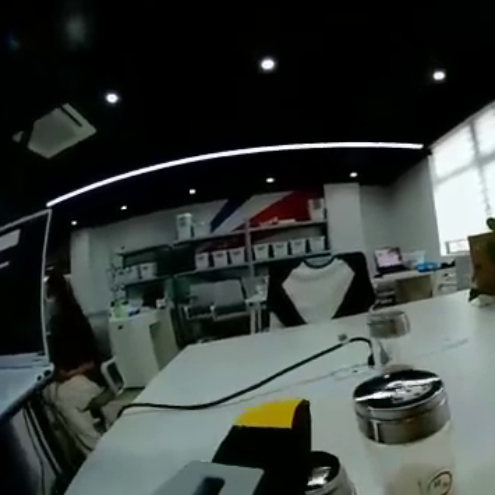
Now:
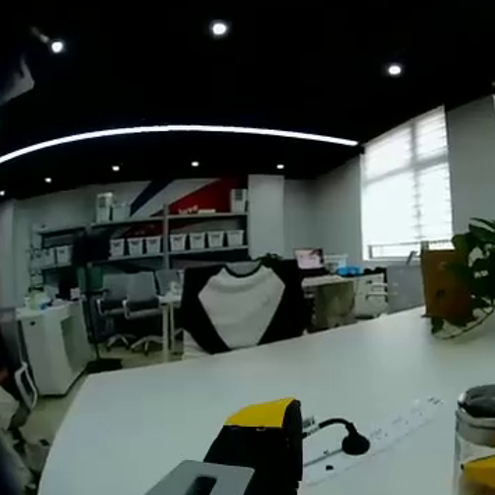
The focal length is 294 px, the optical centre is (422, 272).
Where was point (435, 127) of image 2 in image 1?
[492, 123]
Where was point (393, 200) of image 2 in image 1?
[463, 196]
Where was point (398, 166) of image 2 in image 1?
[463, 164]
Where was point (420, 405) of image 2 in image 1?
[435, 344]
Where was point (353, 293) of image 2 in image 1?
[431, 286]
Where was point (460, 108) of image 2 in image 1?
out of view
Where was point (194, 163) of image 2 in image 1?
[269, 180]
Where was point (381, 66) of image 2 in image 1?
[424, 75]
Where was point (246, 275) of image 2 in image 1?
[321, 266]
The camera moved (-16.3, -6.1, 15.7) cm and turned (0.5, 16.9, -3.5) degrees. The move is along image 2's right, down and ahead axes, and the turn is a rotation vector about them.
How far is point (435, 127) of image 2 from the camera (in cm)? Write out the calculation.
Same point in image 1: (492, 123)
Lens distortion: too large to triangulate
Depth ~ 314.4 cm
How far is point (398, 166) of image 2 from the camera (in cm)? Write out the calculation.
Same point in image 1: (463, 164)
Lens distortion: too large to triangulate
Depth ~ 367.5 cm
